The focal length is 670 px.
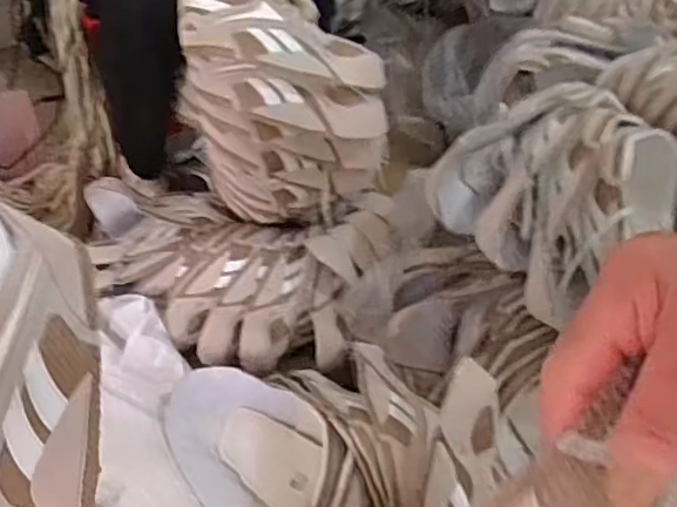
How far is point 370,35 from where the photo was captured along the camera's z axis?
1.49 m

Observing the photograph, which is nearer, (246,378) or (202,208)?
(246,378)

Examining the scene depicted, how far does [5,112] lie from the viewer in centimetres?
104.6

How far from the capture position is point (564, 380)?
0.742ft

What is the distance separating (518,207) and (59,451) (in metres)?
0.57

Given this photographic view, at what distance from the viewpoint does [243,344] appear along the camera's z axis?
2.757 ft

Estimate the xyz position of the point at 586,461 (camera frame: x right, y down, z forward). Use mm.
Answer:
(78, 68, 223)

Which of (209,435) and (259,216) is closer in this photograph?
(209,435)

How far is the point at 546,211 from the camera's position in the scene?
756 mm

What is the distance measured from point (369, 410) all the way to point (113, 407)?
1.012 ft

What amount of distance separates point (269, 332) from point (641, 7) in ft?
2.81

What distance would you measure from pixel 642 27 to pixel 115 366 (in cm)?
96.4

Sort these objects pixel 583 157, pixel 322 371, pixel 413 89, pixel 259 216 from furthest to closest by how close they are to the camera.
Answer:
pixel 413 89, pixel 259 216, pixel 322 371, pixel 583 157

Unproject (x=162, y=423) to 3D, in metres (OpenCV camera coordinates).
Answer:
(-0.223, 0.214, 0.800)

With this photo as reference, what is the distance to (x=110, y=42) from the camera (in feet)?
3.25

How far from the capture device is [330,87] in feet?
2.48

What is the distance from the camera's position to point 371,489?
2.208ft

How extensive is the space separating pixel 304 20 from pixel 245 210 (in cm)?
26.9

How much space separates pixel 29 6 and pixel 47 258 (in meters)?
1.07

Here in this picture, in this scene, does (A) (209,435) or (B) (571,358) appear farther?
(A) (209,435)

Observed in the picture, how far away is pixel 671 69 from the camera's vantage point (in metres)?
0.81

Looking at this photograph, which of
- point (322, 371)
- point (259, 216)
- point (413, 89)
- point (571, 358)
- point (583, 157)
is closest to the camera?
point (571, 358)

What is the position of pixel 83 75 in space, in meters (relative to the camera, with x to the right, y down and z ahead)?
(-0.413, -0.285, 1.051)
